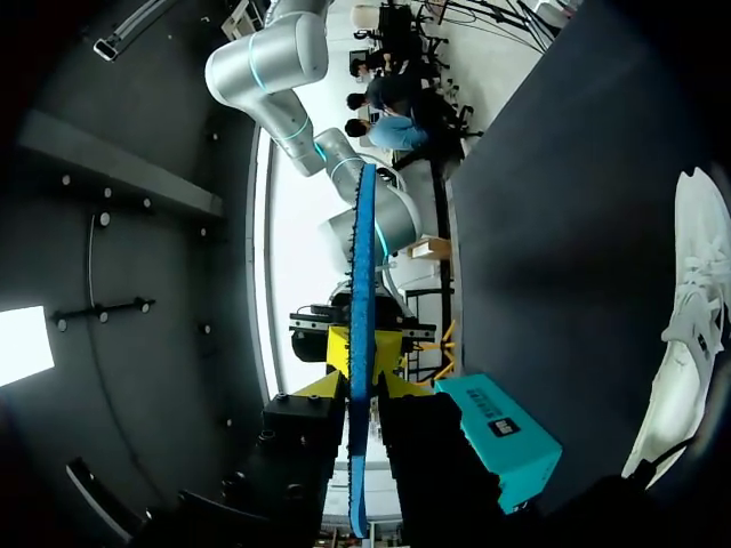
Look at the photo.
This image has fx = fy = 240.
what depth is the bench located at (x=548, y=206) at
a) 1.02 m
b) 0.18 m
c) 0.32 m
d) 0.57 m
Answer:
c) 0.32 m
What depth would a depth sensor at the camera report for the spot at (x=210, y=418)?
a) 0.77 m
b) 1.37 m
c) 2.41 m
Answer:
c) 2.41 m
Say which is nearer to the lens: the spot at (x=249, y=317) or the spot at (x=541, y=120).
a) the spot at (x=249, y=317)
b) the spot at (x=541, y=120)
Answer:
b) the spot at (x=541, y=120)
